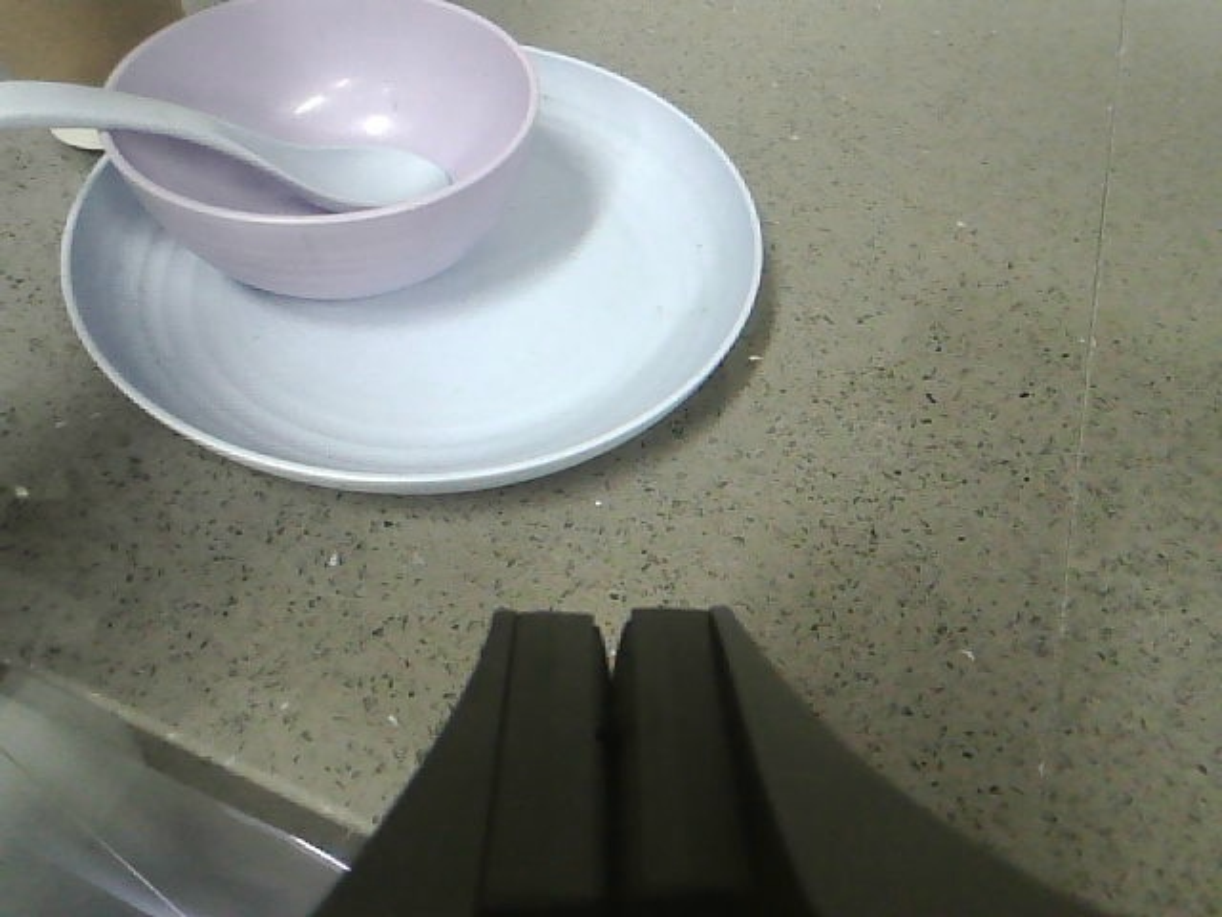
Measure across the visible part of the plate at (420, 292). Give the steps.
Actual size ≈ 20.8 cm
Endpoints: (106, 374), (753, 206)
Size in the image = √((753 - 106)² + (374 - 206)²) = 668 px
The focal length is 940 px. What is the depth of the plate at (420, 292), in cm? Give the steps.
Distance = focal length × actual size / size in the image = 940 × 20.8 / 668 = 29.3 cm
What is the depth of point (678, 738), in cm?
8.9
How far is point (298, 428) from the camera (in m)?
0.28
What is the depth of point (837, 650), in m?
0.26
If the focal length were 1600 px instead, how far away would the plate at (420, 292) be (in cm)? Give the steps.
Distance = focal length × actual size / size in the image = 1600 × 20.8 / 668 = 49.8 cm
